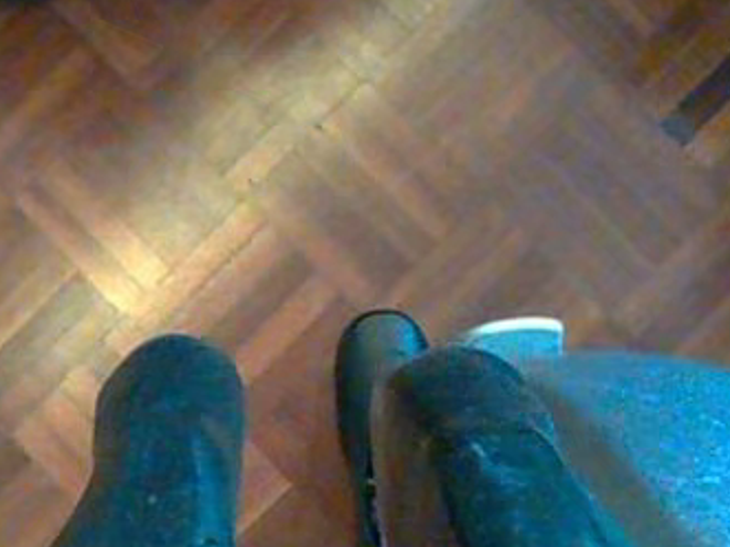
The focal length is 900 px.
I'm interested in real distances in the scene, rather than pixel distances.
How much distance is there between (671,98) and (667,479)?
0.60 meters

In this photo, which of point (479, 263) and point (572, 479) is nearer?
point (572, 479)

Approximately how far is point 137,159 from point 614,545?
0.62 meters

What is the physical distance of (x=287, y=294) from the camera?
0.65m

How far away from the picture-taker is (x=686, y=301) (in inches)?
26.73

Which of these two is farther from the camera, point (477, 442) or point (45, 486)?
point (45, 486)

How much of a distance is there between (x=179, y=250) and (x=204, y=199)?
0.04 m

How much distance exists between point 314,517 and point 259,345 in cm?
13.1

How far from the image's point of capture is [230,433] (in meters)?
0.08

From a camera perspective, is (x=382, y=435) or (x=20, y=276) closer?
(x=382, y=435)

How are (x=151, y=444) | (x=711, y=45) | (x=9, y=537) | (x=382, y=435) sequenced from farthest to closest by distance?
(x=711, y=45), (x=9, y=537), (x=382, y=435), (x=151, y=444)

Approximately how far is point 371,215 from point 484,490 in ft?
1.95

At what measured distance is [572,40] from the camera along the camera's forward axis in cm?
68.9

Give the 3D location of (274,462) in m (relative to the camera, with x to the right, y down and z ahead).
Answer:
(-0.067, 0.138, 0.637)

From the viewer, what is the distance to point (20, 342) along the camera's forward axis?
2.056 ft

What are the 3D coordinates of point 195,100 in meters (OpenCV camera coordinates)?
(-0.127, -0.127, 0.656)

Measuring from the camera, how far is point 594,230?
2.218 ft

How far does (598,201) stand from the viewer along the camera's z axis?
679 millimetres

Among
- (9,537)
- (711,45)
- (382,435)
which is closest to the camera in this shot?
(382,435)

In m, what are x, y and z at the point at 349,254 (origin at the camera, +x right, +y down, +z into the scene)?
(-0.014, -0.013, 0.656)

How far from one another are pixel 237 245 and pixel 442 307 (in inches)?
6.12

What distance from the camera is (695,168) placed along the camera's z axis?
2.264 ft

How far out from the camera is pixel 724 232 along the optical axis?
0.69m
